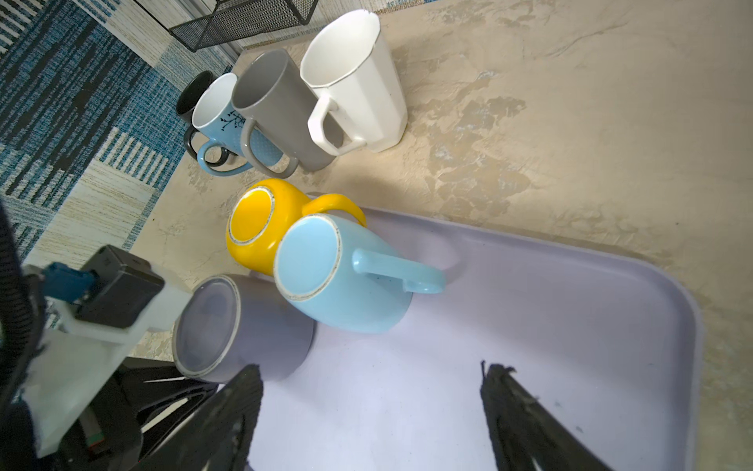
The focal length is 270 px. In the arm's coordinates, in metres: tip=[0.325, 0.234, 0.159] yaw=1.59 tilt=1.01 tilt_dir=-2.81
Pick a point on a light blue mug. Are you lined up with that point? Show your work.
Light blue mug: pixel (343, 277)
Going straight down, the gripper lands at: (446, 379)
Gap right in the image ~ -0.036 m
Gap up in the image ~ 0.054 m
Image right, in the arm's axes = (cos(yaw), sin(yaw)) = (cos(1.59), sin(1.59)) = (-0.019, 1.000)
Image up, in the arm's axes = (-sin(yaw), cos(yaw)) = (-1.000, -0.019)
Move = gap right * image right + gap up * image up = -0.036 * (-0.019, 1.000) + 0.054 * (-1.000, -0.019) = (-0.053, -0.037) m
Goal = tip + move = (0.325, 0.234) + (-0.053, -0.037) = (0.272, 0.197) m
Distance to move = sqrt((-0.053)**2 + (-0.037)**2) = 0.065 m
Lined up (within 0.02 m)? 0.065 >= 0.02, so no
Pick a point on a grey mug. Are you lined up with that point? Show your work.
Grey mug: pixel (273, 97)
Going straight down, the gripper lands at: (446, 379)
Gap right in the image ~ -0.118 m
Gap up in the image ~ 0.236 m
Image right, in the arm's axes = (cos(yaw), sin(yaw)) = (cos(1.59), sin(1.59)) = (-0.019, 1.000)
Image up, in the arm's axes = (-sin(yaw), cos(yaw)) = (-1.000, -0.019)
Move = gap right * image right + gap up * image up = -0.118 * (-0.019, 1.000) + 0.236 * (-1.000, -0.019) = (-0.234, -0.122) m
Goal = tip + move = (0.325, 0.234) + (-0.234, -0.122) = (0.091, 0.112) m
Distance to move = sqrt((-0.234)**2 + (-0.122)**2) = 0.264 m
Lined up (within 0.02 m)? 0.264 >= 0.02, so no
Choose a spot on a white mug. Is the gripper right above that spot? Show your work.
White mug: pixel (346, 46)
Going straight down, the gripper lands at: (446, 379)
Gap right in the image ~ -0.044 m
Gap up in the image ~ 0.283 m
Image right, in the arm's axes = (cos(yaw), sin(yaw)) = (cos(1.59), sin(1.59)) = (-0.019, 1.000)
Image up, in the arm's axes = (-sin(yaw), cos(yaw)) = (-1.000, -0.019)
Move = gap right * image right + gap up * image up = -0.044 * (-0.019, 1.000) + 0.283 * (-1.000, -0.019) = (-0.282, -0.049) m
Goal = tip + move = (0.325, 0.234) + (-0.282, -0.049) = (0.043, 0.185) m
Distance to move = sqrt((-0.282)**2 + (-0.049)**2) = 0.286 m
Lined up (within 0.02 m)? 0.286 >= 0.02, so no
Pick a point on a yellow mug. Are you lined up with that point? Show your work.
Yellow mug: pixel (273, 205)
Going straight down, the gripper lands at: (446, 379)
Gap right in the image ~ -0.106 m
Gap up in the image ~ 0.121 m
Image right, in the arm's axes = (cos(yaw), sin(yaw)) = (cos(1.59), sin(1.59)) = (-0.019, 1.000)
Image up, in the arm's axes = (-sin(yaw), cos(yaw)) = (-1.000, -0.019)
Move = gap right * image right + gap up * image up = -0.106 * (-0.019, 1.000) + 0.121 * (-1.000, -0.019) = (-0.119, -0.108) m
Goal = tip + move = (0.325, 0.234) + (-0.119, -0.108) = (0.206, 0.126) m
Distance to move = sqrt((-0.119)**2 + (-0.108)**2) = 0.161 m
Lined up (within 0.02 m)? 0.161 >= 0.02, so no
